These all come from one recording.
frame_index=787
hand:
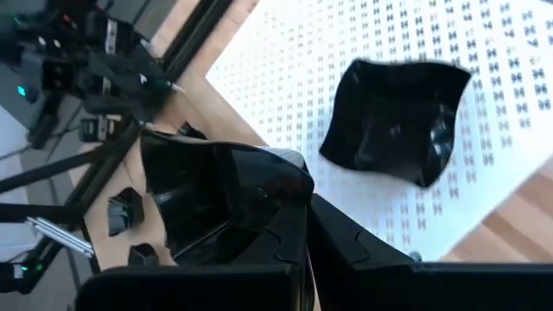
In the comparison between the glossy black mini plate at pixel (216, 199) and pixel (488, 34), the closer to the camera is the glossy black mini plate at pixel (216, 199).
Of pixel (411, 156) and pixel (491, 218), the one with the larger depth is pixel (491, 218).
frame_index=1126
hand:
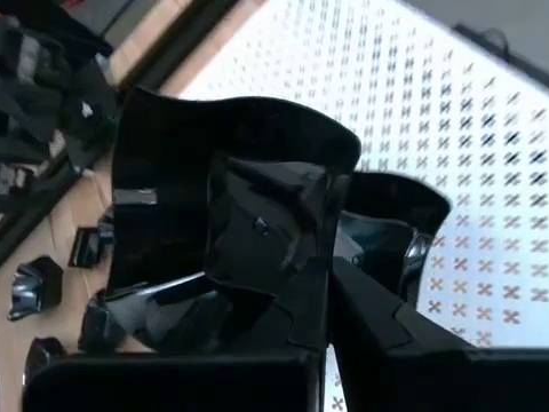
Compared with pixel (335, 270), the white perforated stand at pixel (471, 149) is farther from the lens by 10 cm.
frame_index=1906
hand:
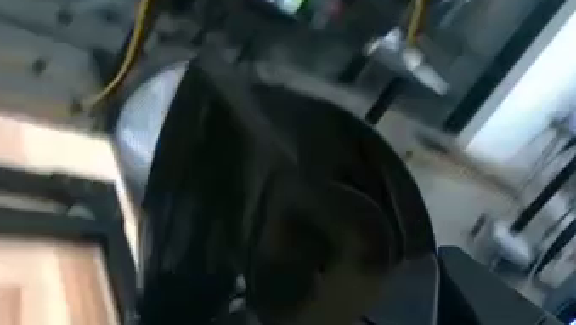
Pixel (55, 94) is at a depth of 238 cm.
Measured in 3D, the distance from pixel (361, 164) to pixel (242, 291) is 4 cm.
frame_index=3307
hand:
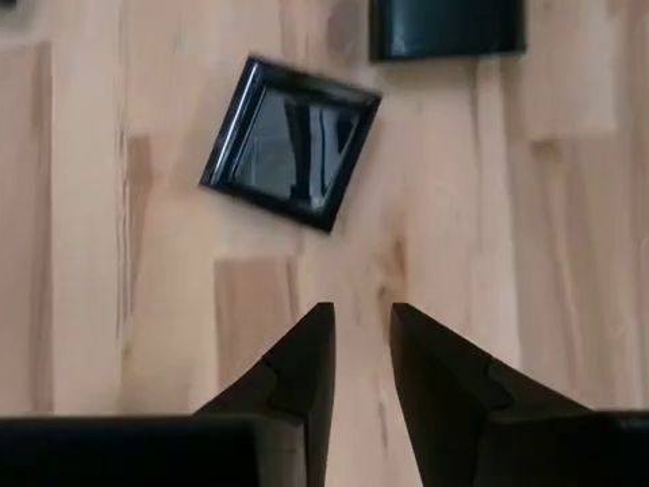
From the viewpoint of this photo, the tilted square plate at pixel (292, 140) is 19 cm away.
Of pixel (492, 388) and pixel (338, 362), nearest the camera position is pixel (492, 388).
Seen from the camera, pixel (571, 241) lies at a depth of 18 cm.
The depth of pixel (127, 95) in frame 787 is 39 cm.
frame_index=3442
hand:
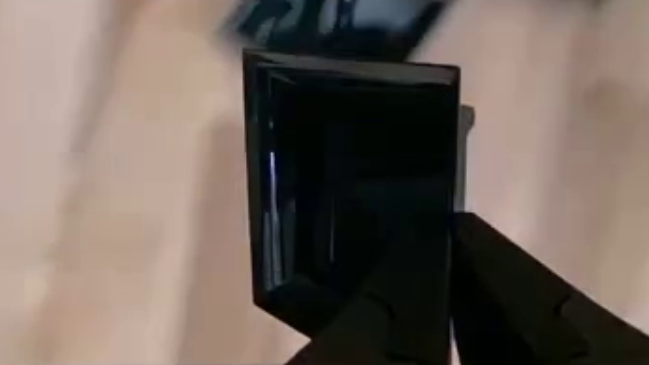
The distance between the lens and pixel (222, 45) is 24 cm.
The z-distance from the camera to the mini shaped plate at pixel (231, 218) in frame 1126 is 14 cm.
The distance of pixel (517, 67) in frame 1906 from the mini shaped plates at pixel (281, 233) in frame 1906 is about 482 cm.
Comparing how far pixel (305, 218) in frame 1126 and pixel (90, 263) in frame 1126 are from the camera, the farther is pixel (90, 263) in frame 1126.
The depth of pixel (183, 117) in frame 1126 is 14 cm.
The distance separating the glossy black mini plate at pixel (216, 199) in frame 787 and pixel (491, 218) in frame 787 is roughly 31 cm.
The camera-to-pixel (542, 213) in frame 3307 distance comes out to 18 cm.
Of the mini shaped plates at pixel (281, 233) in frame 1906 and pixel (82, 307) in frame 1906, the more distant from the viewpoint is pixel (82, 307) in frame 1906.
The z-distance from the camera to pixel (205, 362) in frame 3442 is 26 cm.
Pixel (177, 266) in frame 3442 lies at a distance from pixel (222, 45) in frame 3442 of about 9 cm.
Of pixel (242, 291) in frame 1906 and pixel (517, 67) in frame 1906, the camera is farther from pixel (517, 67) in frame 1906.
